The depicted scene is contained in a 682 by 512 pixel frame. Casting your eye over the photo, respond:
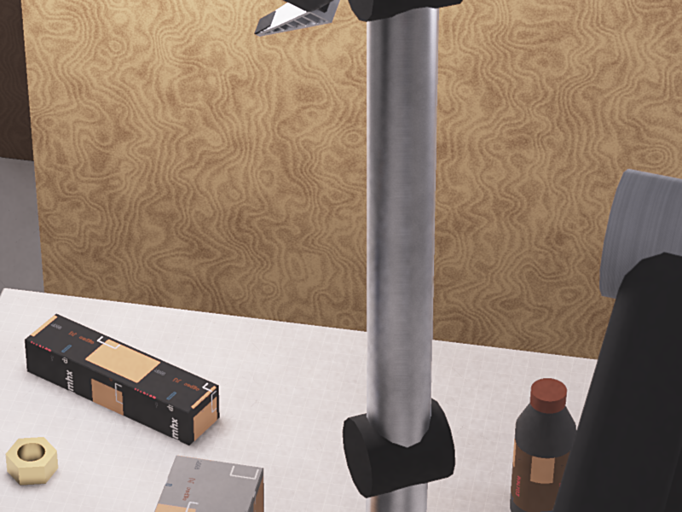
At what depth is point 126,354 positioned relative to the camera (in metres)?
2.16

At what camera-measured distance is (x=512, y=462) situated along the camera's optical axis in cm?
203.7

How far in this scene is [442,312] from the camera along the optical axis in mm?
2421

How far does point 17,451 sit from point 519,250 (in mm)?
556

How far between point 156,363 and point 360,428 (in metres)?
0.40

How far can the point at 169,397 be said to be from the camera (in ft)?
6.95

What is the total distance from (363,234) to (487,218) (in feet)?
0.41

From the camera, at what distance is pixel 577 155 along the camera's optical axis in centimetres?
228.1

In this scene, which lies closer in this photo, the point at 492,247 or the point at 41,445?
the point at 41,445

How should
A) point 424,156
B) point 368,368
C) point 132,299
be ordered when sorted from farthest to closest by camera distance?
point 132,299 > point 368,368 > point 424,156

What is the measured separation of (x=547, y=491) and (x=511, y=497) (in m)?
0.04

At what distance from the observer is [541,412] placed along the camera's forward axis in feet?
6.52

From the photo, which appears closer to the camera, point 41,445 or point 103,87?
point 41,445

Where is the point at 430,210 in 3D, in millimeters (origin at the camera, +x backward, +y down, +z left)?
(-1694, -32, -62)

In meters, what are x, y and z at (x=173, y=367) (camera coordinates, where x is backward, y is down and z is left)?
(-2.151, 0.099, 0.149)

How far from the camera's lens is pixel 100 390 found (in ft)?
7.07

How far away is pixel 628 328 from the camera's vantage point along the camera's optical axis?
1.22 meters
